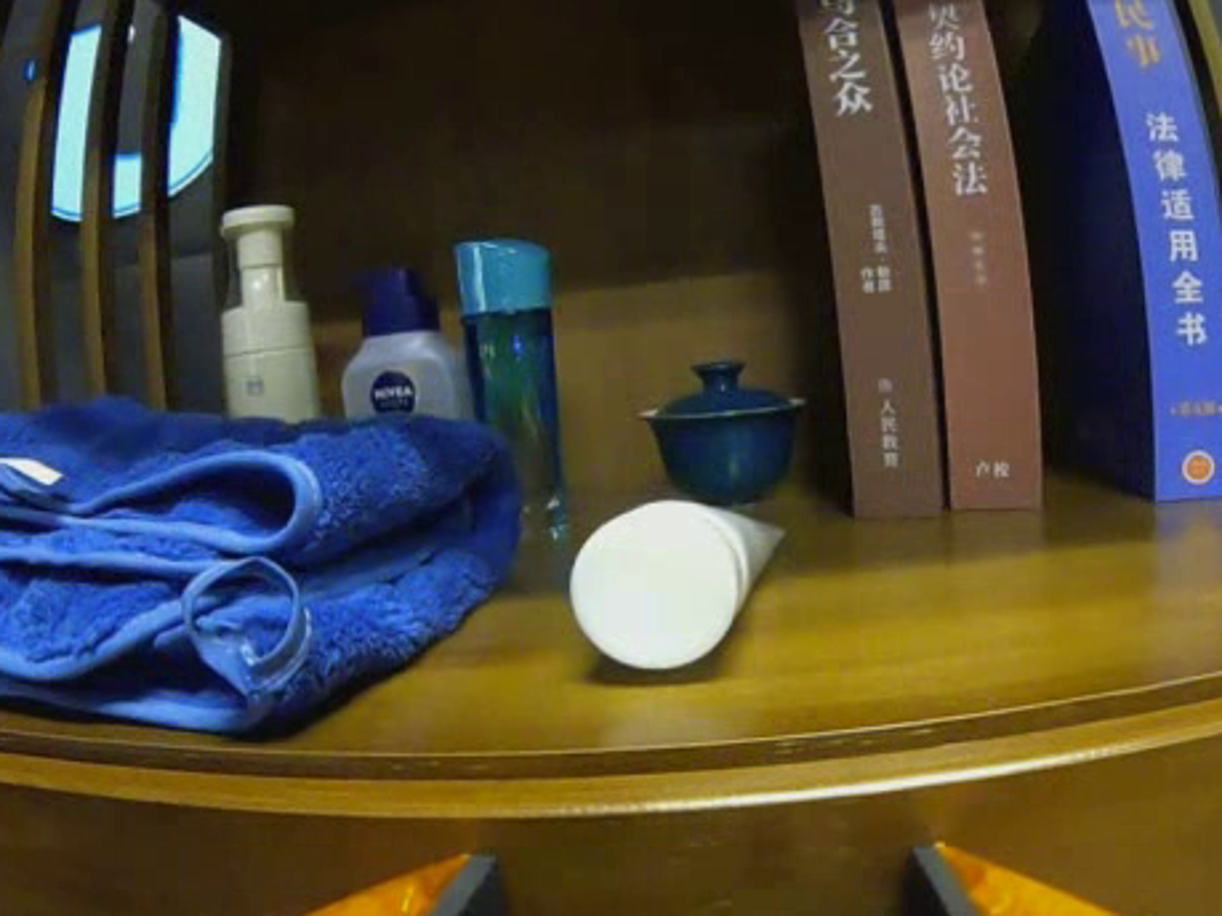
(1) Which way would a fan aimed from the blue cap at pixel (x=398, y=294) at the white tube at pixel (x=669, y=581) push the air, left or right as seen by the camera?
Solution: Right
(2) If something were placed exactly halfway between the blue cap at pixel (x=398, y=294) and the small dark blue lidded cup at pixel (x=722, y=432), would it appear to the right of the blue cap at pixel (x=398, y=294)?
Solution: Yes
(3) With a gradient filter shading the lower part of the frame, which of the white tube at pixel (x=669, y=581) or the small dark blue lidded cup at pixel (x=722, y=432) receives heavier shading?
Solution: The white tube
(4) Does `assert z(the white tube at pixel (x=669, y=581)) <= z(the tall teal bottle at pixel (x=515, y=366))` pass, with z the distance along the camera's optical axis?
Solution: Yes
(5) Reading the objects left to right like words in a sentence, does the tall teal bottle at pixel (x=515, y=366) come before or after the small dark blue lidded cup at pixel (x=722, y=432)?
Solution: Before
(6) Right or left: which direction should I push the folded blue towel at pixel (x=171, y=552) to close its gap with the photo's centre line?
Solution: Right
